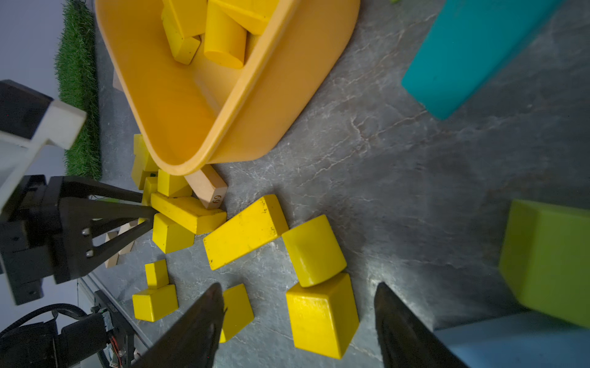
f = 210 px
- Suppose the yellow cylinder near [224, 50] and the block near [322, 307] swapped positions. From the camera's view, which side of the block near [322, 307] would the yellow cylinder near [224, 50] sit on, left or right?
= right
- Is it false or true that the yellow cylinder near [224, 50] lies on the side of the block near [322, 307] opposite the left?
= false
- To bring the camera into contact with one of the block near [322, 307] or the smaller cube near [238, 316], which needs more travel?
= the smaller cube
